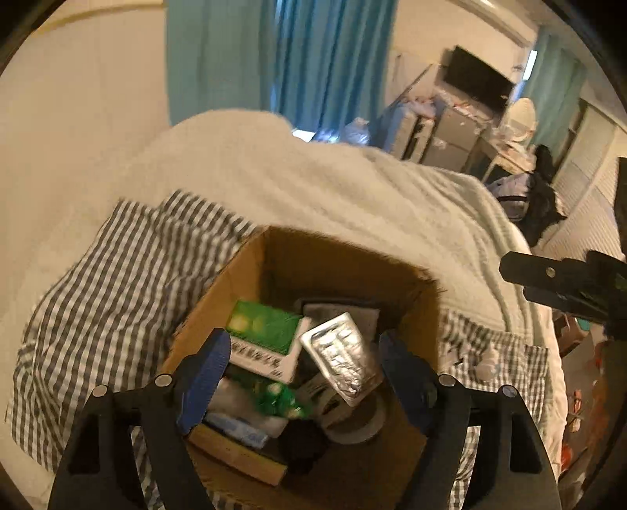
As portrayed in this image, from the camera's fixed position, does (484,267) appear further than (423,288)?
Yes

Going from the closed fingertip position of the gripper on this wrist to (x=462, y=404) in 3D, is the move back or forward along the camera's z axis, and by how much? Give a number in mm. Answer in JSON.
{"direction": "back", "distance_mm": 74}

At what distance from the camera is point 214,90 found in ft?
2.797

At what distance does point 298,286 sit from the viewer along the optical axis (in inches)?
13.08

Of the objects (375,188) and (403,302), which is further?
(375,188)

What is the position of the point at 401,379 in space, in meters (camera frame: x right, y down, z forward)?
(0.039, 0.045, 0.084)

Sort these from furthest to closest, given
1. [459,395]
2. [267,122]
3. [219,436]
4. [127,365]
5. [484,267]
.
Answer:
[267,122], [484,267], [127,365], [219,436], [459,395]

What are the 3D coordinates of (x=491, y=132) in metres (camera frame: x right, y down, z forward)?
(1.647, -1.193, 1.398)

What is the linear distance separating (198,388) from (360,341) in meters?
0.215

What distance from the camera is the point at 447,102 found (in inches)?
51.44

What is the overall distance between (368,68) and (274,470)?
7.243ft

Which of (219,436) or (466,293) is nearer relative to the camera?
(219,436)

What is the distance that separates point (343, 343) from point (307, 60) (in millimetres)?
2057

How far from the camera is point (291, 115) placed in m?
1.815

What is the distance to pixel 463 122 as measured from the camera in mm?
1328

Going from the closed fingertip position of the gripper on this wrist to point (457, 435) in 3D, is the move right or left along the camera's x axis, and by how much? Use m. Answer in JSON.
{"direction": "right", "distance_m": 0.044}

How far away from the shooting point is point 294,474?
206mm

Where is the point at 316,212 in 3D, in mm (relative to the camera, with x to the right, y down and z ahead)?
(21, -111, 483)

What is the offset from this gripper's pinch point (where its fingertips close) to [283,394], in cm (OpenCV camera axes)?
(-2.3, 9.6, 9.1)

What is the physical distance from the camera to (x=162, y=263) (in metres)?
0.349

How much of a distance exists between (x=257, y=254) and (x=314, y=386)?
16.9 cm

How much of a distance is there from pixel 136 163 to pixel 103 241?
0.818 ft

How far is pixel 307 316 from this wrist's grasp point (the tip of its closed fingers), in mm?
192

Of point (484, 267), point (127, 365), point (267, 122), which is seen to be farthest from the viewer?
point (267, 122)

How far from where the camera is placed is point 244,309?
262 mm

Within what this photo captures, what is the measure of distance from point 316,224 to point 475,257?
40.7cm

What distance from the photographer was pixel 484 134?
144.4 cm
